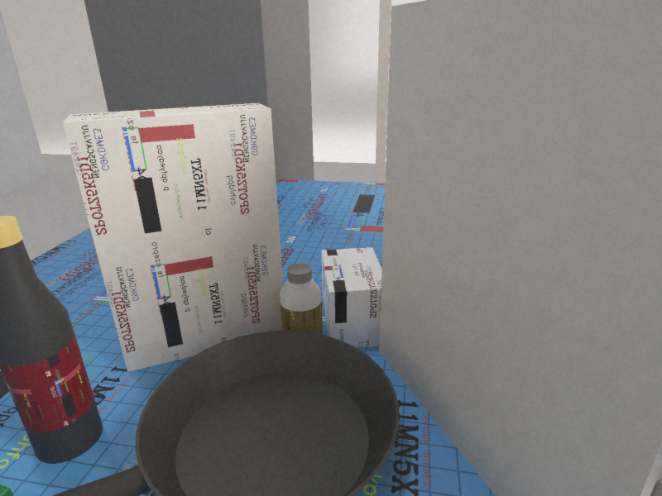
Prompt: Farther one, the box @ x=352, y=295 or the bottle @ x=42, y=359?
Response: the box

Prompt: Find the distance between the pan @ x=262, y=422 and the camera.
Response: approx. 452 millimeters

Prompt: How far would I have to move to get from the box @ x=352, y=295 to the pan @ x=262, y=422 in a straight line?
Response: approx. 175 millimeters

